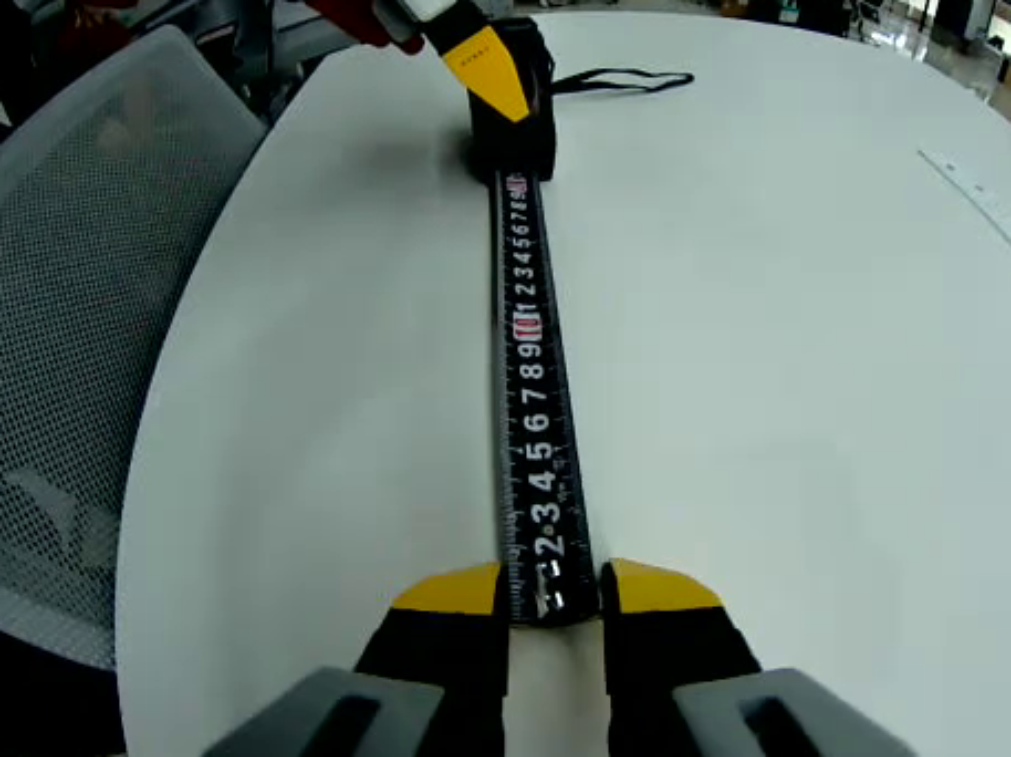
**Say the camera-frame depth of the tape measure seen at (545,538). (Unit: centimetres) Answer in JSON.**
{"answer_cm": 11.8}

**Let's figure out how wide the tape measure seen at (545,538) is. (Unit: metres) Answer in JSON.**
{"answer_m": 0.024}

